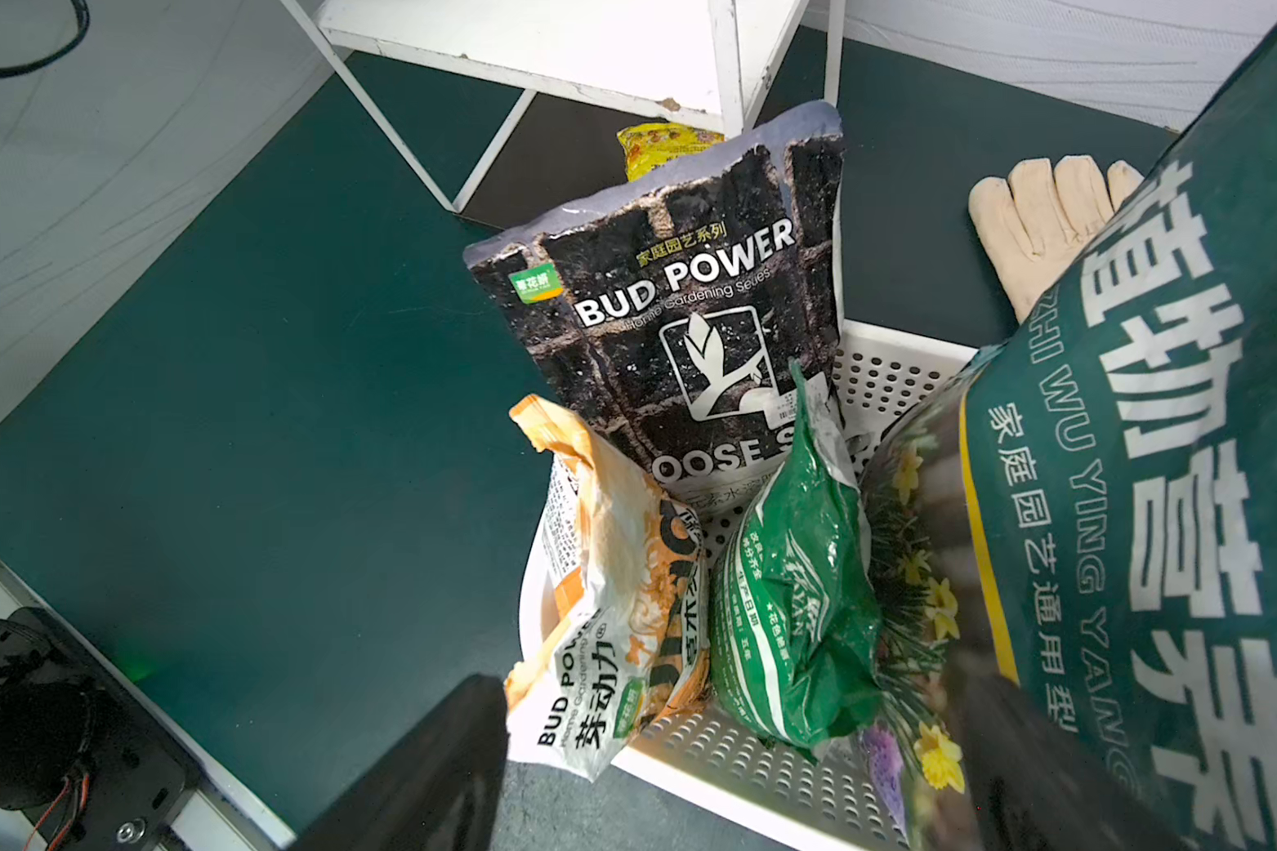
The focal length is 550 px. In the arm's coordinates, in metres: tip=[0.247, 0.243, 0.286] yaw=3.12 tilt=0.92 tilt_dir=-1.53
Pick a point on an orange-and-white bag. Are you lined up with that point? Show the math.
Orange-and-white bag: pixel (600, 598)
Where the gripper would land if lowered straight down: (761, 693)
Offset right in the picture ≈ -0.054 m
Offset up in the picture ≈ 0.030 m
Picture right, in the arm's axes = (cos(yaw), sin(yaw)) = (cos(3.12), sin(3.12)) = (-1.000, 0.022)
Picture up, in the arm's axes = (-sin(yaw), cos(yaw)) = (-0.022, -1.000)
Move = offset right · picture right + offset up · picture up = -0.054 · (-1.000, 0.022) + 0.030 · (-0.022, -1.000) = (0.053, -0.031) m
Goal = tip + move = (0.247, 0.243) + (0.053, -0.031) = (0.300, 0.212) m
Distance to move = √(0.053² + (-0.031)²) = 0.061 m
Lined up (within 0.02 m)? 0.061 ≥ 0.02, so no
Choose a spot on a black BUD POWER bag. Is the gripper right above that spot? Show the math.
Black BUD POWER bag: pixel (687, 317)
Where the gripper would land if lowered straight down: (761, 693)
Offset right in the picture ≈ -0.028 m
Offset up in the picture ≈ 0.155 m
Picture right, in the arm's axes = (cos(yaw), sin(yaw)) = (cos(3.12), sin(3.12)) = (-1.000, 0.022)
Picture up, in the arm's axes = (-sin(yaw), cos(yaw)) = (-0.022, -1.000)
Move = offset right · picture right + offset up · picture up = -0.028 · (-1.000, 0.022) + 0.155 · (-0.022, -1.000) = (0.025, -0.156) m
Goal = tip + move = (0.247, 0.243) + (0.025, -0.156) = (0.272, 0.087) m
Distance to move = √(0.025² + (-0.156)²) = 0.158 m
Lined up (within 0.02 m)? 0.158 ≥ 0.02, so no
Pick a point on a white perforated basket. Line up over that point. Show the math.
White perforated basket: pixel (886, 381)
Where the gripper would land if lowered straight down: (761, 693)
Offset right in the picture ≈ 0.086 m
Offset up in the picture ≈ 0.169 m
Picture right, in the arm's axes = (cos(yaw), sin(yaw)) = (cos(3.12), sin(3.12)) = (-1.000, 0.022)
Picture up, in the arm's axes = (-sin(yaw), cos(yaw)) = (-0.022, -1.000)
Move = offset right · picture right + offset up · picture up = 0.086 · (-1.000, 0.022) + 0.169 · (-0.022, -1.000) = (-0.090, -0.167) m
Goal = tip + move = (0.247, 0.243) + (-0.090, -0.167) = (0.157, 0.076) m
Distance to move = √((-0.090)² + (-0.167)²) = 0.190 m
Lined up to begin with (within 0.02 m)? 0.190 ≥ 0.02, so no
